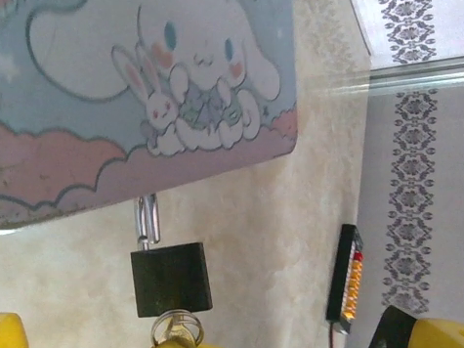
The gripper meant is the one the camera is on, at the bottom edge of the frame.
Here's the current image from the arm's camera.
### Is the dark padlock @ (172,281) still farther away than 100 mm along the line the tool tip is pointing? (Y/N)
N

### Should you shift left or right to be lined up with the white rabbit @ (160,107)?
Left

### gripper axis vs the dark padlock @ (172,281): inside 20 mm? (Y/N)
N

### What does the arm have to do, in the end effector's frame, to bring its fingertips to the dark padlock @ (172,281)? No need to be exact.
19 mm to the left, 30 mm down and 58 mm forward

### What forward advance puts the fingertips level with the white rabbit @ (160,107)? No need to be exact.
45 mm

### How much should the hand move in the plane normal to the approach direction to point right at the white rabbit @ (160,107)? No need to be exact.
17 mm to the left and 45 mm up

